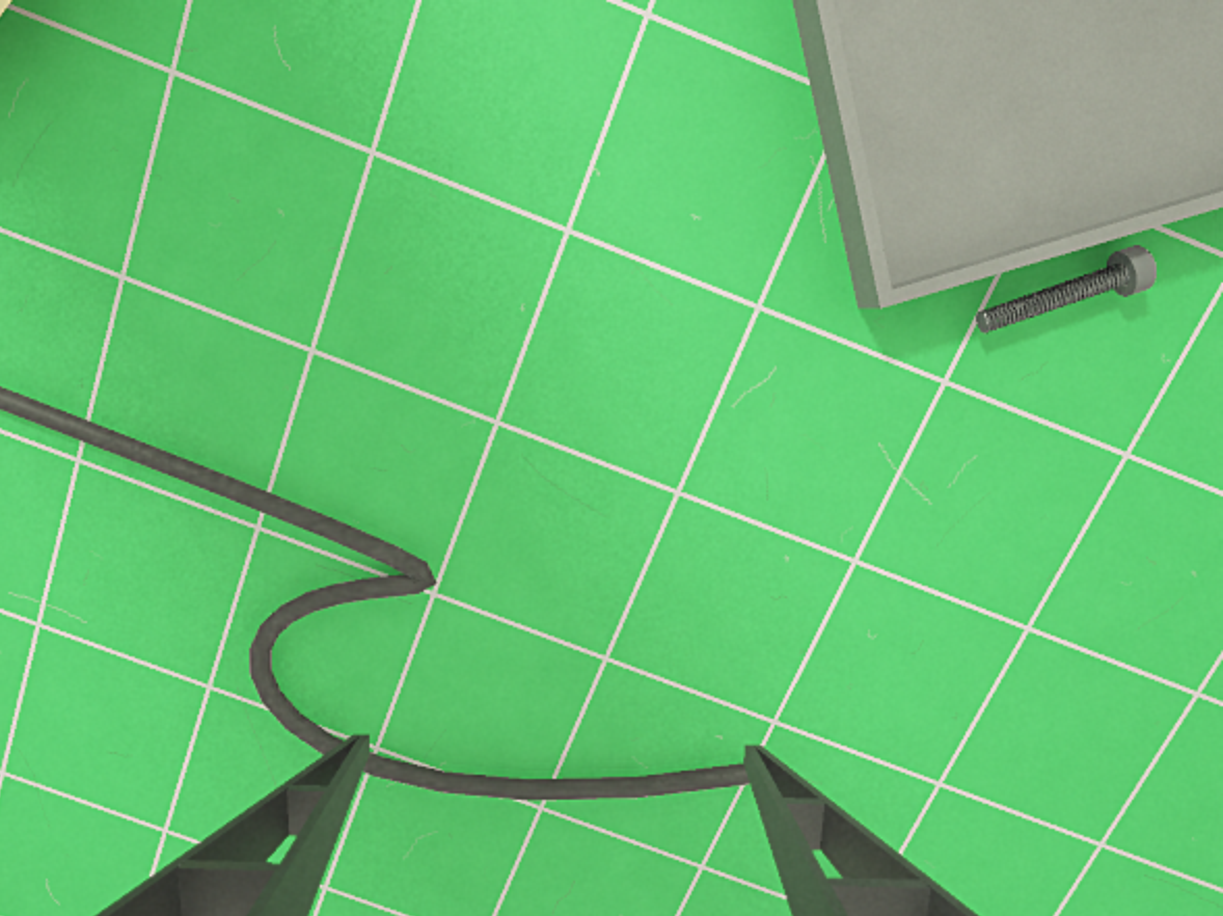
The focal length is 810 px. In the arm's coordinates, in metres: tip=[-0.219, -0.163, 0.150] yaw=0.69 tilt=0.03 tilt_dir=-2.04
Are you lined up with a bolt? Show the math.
Bolt: pixel (1116, 277)
Spot straight below the gripper: (568, 604)
Offset right in the picture ≈ 0.132 m
Offset up in the picture ≈ 0.092 m
Picture right, in the arm's axes = (cos(yaw), sin(yaw)) = (cos(0.69), sin(0.69)) = (0.771, 0.637)
Picture up, in the arm's axes = (-sin(yaw), cos(yaw)) = (-0.637, 0.771)
Move = offset right × picture right + offset up × picture up = 0.132 × (0.771, 0.637) + 0.092 × (-0.637, 0.771) = (0.043, 0.155) m
Target = tip + move = (-0.219, -0.163) + (0.043, 0.155) = (-0.176, -0.008) m
Length of the move = √(0.043² + 0.155²) = 0.161 m
Lined up (within 0.02 m)? 0.161 ≥ 0.02, so no
